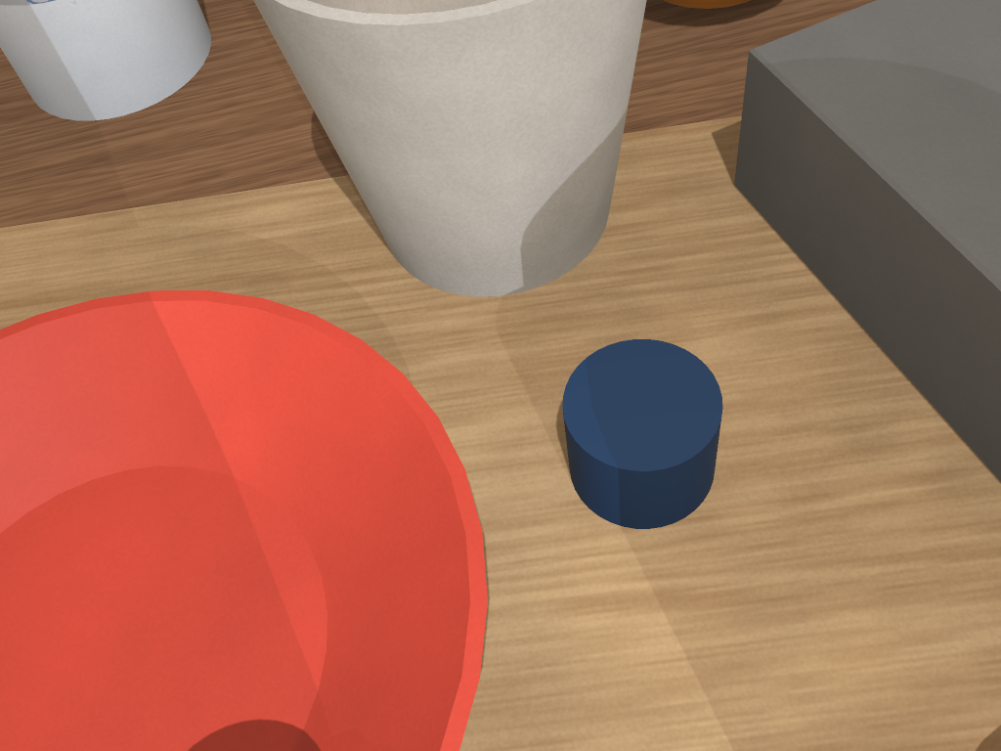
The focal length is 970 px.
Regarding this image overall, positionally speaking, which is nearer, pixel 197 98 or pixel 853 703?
pixel 853 703

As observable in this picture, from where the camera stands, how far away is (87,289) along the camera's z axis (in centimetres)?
25.4

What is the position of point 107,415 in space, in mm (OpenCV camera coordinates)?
(-88, 9, 216)

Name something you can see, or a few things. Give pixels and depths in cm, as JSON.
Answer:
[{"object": "cylinder", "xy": [642, 432], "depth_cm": 18.2}]

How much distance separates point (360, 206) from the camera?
26.0 cm

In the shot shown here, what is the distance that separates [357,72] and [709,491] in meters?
0.107

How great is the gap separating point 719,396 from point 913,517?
47mm

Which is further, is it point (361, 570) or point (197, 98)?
point (197, 98)

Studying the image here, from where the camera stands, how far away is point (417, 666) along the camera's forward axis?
0.167m

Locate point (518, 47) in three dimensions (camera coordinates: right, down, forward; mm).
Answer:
(3, -57, 168)

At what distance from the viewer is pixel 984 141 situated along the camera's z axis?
0.190 meters

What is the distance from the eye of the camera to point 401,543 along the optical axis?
0.184 m

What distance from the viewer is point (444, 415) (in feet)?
0.716

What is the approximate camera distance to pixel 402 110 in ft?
0.591

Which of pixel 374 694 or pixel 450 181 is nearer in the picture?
pixel 374 694

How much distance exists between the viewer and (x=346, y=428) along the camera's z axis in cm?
20.0

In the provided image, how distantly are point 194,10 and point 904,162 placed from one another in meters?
0.218

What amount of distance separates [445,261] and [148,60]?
0.425 ft
